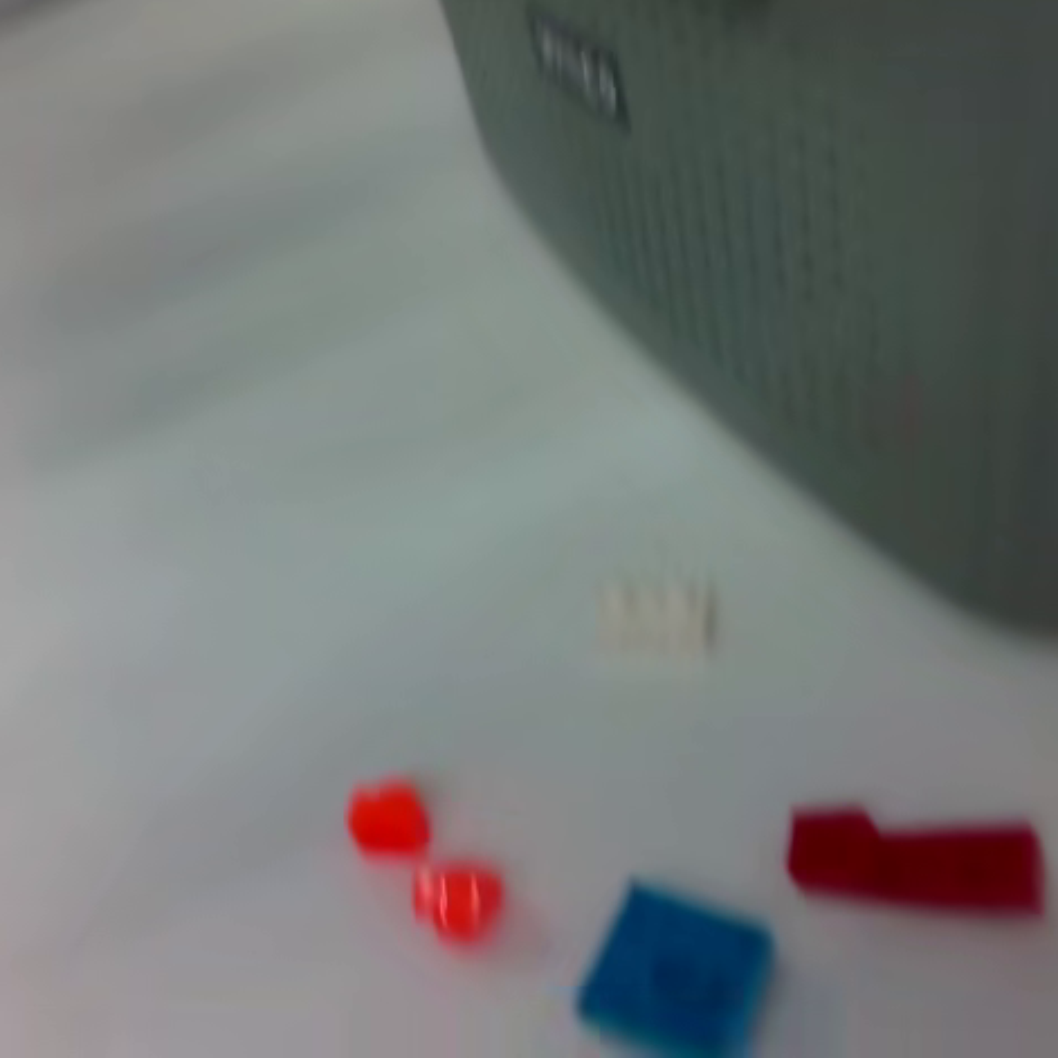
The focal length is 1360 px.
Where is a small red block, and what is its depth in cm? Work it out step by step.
Position in the image: (389, 823)
Endpoints: (349, 817), (427, 817)
Size in the image = 427 - 349 = 78 px
True size ≈ 1.9 cm
Distance from the camera = focal length * true size / size in the image = 1360 * 1.9 / 78 = 33.1 cm
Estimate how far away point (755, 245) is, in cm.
31.6
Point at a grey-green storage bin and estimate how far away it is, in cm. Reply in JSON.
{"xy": [872, 205], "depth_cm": 26.4}
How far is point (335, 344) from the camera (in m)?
0.467
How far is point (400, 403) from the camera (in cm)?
43.8
